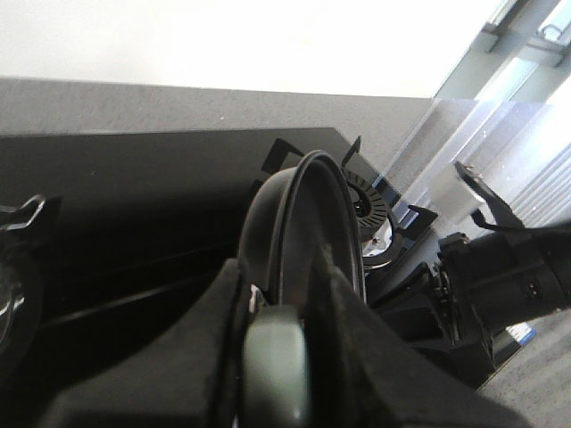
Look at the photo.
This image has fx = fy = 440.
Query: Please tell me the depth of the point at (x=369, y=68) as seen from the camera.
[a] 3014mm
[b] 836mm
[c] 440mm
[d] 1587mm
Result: [b]
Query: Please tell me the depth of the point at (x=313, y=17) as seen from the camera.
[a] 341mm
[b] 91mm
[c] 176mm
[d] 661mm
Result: [d]
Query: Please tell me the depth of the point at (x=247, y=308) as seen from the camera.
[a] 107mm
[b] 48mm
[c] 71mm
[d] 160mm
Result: [a]
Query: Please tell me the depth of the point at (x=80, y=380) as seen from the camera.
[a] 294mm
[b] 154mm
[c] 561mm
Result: [a]
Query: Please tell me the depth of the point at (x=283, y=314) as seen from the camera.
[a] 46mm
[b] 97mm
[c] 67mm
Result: [b]
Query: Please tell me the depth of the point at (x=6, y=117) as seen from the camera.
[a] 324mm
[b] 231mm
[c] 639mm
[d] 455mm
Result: [d]
